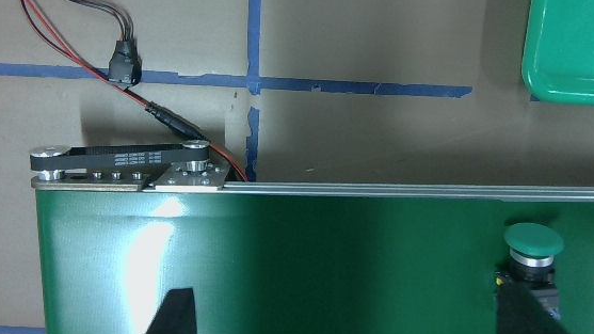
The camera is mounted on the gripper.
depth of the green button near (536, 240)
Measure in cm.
35.1 cm.
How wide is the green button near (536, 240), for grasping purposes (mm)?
25 mm.
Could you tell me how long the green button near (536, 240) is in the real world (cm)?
3.9 cm.
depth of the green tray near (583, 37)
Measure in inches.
16.3 in.
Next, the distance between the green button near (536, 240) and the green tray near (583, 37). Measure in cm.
18.1 cm.
